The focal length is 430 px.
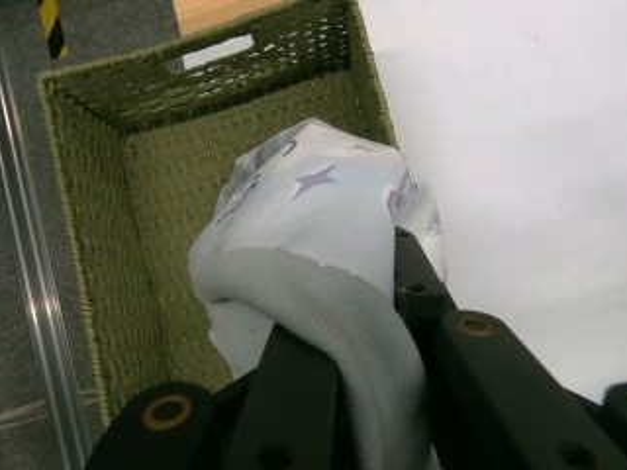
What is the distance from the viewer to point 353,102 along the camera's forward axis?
42.2 centimetres

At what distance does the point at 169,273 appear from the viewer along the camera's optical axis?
42.6cm

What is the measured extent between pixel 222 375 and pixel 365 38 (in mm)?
324

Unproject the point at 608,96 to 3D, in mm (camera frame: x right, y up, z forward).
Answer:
(288, 135, 408)

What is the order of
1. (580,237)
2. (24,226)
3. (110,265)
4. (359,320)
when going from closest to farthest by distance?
1. (359,320)
2. (110,265)
3. (580,237)
4. (24,226)

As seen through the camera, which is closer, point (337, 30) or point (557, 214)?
point (337, 30)

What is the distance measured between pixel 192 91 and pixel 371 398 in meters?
0.39

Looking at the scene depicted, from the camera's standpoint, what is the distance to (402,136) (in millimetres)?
424

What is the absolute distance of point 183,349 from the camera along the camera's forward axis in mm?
419

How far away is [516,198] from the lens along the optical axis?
40.8 centimetres

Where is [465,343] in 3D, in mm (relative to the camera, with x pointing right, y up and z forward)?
(25, -18, 69)

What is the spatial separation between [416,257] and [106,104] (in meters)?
0.38

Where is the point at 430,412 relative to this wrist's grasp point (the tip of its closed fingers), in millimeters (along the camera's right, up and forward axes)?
(10, -24, -38)

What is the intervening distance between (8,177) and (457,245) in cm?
126.8

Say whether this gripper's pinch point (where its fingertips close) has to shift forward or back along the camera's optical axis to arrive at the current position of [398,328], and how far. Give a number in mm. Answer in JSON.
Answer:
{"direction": "back", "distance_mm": 38}

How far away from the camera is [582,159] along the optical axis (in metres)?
0.41

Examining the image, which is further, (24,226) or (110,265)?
(24,226)

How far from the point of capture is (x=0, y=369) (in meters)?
1.15

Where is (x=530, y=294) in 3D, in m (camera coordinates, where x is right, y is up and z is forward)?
(0.206, -0.057, 0.399)

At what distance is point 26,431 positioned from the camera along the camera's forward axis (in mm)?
1127

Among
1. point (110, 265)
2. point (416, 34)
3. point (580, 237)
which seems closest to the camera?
point (110, 265)

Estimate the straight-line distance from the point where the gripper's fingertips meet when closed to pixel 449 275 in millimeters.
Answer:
319

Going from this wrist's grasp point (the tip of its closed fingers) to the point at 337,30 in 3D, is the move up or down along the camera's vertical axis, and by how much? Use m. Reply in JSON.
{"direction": "up", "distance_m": 0.186}

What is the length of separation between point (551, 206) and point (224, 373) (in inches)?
13.96

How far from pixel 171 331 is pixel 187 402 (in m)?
0.39

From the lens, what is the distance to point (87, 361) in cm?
112.7
